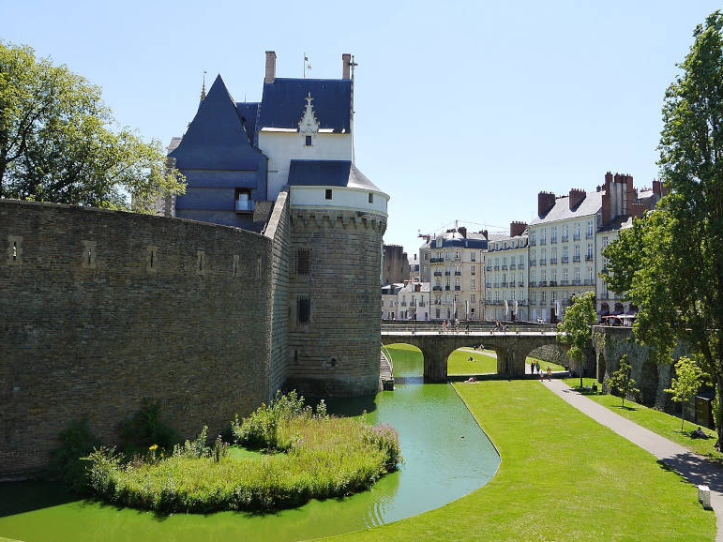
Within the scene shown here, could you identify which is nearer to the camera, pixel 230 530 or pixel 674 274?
pixel 230 530

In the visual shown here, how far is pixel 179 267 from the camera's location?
20.0m

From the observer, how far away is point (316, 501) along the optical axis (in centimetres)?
1764

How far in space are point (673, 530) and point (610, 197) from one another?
47.4 meters

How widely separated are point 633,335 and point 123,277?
2806 cm

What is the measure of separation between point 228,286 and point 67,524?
370 inches

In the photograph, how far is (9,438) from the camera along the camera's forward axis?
54.1 ft

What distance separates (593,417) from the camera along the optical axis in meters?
29.4

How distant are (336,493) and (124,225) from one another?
9873 millimetres

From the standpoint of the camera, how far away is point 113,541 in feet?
47.1

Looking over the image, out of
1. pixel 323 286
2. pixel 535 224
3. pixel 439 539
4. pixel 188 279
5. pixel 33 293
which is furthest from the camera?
pixel 535 224

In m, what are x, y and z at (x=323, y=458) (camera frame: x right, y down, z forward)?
(-1.20, 5.86, 19.72)

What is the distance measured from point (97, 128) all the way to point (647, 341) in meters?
24.1

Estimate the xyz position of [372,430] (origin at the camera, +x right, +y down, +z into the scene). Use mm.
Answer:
(401, 5714, 22512)

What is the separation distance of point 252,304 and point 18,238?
9.26m

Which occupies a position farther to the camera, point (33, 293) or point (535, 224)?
point (535, 224)

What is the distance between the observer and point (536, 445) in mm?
23833

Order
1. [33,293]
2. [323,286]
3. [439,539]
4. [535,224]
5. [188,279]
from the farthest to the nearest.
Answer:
[535,224]
[323,286]
[188,279]
[33,293]
[439,539]

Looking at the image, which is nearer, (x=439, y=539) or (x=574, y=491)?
(x=439, y=539)

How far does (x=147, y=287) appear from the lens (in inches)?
752

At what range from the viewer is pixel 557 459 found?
21.7 meters

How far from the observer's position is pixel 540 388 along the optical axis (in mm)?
39774

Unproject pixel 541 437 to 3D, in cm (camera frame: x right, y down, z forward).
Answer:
(721, 667, 2519)
